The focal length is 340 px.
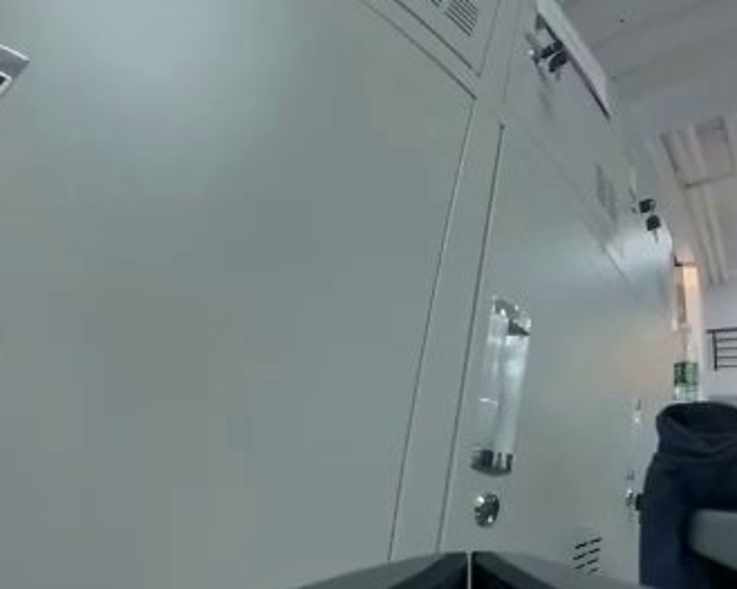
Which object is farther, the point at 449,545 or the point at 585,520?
the point at 585,520

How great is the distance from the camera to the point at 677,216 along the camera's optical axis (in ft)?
12.558

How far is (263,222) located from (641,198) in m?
0.660

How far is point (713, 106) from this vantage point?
956mm

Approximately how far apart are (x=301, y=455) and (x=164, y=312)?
0.071 metres

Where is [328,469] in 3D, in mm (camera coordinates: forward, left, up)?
(127, 19, -69)

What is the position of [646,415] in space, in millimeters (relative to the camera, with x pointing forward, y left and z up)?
(346, -384, -154)

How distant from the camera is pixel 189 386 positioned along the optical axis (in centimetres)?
11.3

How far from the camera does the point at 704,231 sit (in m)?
3.782

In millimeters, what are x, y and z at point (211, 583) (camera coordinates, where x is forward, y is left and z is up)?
(93, 64, -96)

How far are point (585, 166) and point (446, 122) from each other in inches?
9.49

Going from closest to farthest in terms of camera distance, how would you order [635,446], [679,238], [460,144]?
[460,144], [635,446], [679,238]

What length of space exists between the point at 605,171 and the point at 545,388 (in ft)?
1.177

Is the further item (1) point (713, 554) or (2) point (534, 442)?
(2) point (534, 442)

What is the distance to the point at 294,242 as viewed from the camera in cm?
14.6

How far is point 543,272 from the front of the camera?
24.4 centimetres

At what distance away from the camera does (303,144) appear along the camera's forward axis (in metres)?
0.159

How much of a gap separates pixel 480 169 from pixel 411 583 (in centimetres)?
23.6

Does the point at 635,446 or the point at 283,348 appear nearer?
the point at 283,348

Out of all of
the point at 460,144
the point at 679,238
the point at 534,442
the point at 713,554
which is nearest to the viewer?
the point at 713,554

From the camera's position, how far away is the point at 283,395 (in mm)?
128

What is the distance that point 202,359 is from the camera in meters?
0.118

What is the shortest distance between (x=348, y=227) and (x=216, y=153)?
6.3cm
